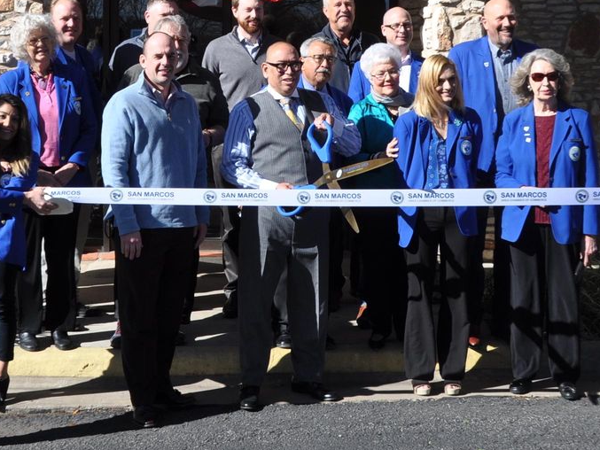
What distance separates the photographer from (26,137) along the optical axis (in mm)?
5986

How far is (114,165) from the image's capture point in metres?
5.71

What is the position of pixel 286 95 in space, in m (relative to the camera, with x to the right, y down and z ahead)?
(-0.08, -0.74, 6.18)

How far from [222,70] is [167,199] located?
1.84 metres

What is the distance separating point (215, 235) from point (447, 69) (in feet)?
17.1

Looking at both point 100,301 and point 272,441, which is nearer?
point 272,441

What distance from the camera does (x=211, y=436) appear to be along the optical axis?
5.68 meters

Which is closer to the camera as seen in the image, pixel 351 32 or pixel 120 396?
pixel 120 396

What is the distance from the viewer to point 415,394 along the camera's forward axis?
255 inches

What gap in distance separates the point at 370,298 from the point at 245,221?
1.19m

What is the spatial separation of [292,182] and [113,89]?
66.0 inches

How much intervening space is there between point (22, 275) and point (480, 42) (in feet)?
11.0

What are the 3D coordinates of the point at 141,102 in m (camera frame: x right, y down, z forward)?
(-0.84, -0.65, 5.75)

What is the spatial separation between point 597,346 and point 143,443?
3.16 m

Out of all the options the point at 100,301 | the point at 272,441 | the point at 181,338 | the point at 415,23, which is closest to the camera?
the point at 272,441

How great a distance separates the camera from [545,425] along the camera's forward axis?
5829 mm

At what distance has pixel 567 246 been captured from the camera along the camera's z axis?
20.7 feet

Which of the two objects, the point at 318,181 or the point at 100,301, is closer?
the point at 318,181

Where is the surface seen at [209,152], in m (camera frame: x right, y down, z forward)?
(-0.62, -0.50, 7.47)

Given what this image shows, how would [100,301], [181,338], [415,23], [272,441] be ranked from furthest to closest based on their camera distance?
[415,23] > [100,301] > [181,338] > [272,441]

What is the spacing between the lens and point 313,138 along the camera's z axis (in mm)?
6203

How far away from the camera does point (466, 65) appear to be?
7.20 m

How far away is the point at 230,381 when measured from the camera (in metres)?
6.82
